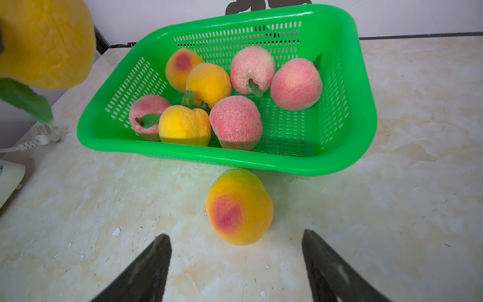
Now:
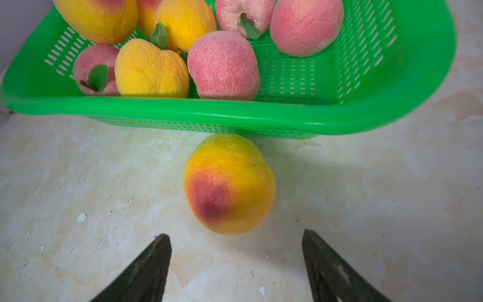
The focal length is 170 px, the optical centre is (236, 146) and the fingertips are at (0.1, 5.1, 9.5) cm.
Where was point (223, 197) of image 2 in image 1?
[236, 215]
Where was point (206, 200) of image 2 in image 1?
[224, 216]
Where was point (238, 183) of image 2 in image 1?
[247, 205]
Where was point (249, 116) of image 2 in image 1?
[254, 162]
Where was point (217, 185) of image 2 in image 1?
[233, 206]
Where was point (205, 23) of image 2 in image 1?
[223, 86]
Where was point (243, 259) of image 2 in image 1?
[248, 268]
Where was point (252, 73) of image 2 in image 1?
[258, 123]
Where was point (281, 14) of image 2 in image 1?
[277, 84]
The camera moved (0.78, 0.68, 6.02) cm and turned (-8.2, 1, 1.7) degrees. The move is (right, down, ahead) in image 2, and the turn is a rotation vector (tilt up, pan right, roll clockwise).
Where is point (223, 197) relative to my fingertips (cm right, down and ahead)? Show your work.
In image 1: (236, 215)
Lens distortion: small
Without the rotation = (236, 215) rotated by (8.2, -1, -1.7) degrees = (235, 188)
Parallax in x = 235 - 223 = 12 px
Pixels from centre = 235 - 236 = -1 px
Depth = (focal length * move right - pixels from centre * move ahead) / parallax = (170 * 0.78 - (-1) * 6.02) / 12 = (132.6 - (-6.02)) / 12 = 138.62 / 12 = 11.6 cm
Right of the camera ≈ -0.9 cm
Down from the camera ≈ 3.3 cm
Offset = (right, down, depth) - fingertips = (-0.9, 3.3, 11.6) - (0.1, 5.1, 9.5) = (-1.0, -1.8, 2.1) cm
Between the fingers? no
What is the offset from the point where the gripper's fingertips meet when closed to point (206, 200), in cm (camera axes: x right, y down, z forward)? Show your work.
In image 1: (224, 216)
Lens distortion: small
Without the rotation = (224, 216) rotated by (8.2, -1, -1.7) degrees = (223, 189)
Parallax in x = 223 - 206 = 17 px
Pixels from centre = 223 - 236 = -13 px
Depth = (focal length * move right - pixels from centre * move ahead) / parallax = (170 * 0.78 - (-13) * 6.02) / 17 = (132.6 - (-78.26)) / 17 = 210.86 / 17 = 12.4 cm
Right of the camera ≈ -2.2 cm
Down from the camera ≈ 3.7 cm
Offset = (right, down, depth) - fingertips = (-2.2, 3.7, 12.4) - (0.1, 5.1, 9.5) = (-2.3, -1.4, 2.9) cm
Between the fingers? no
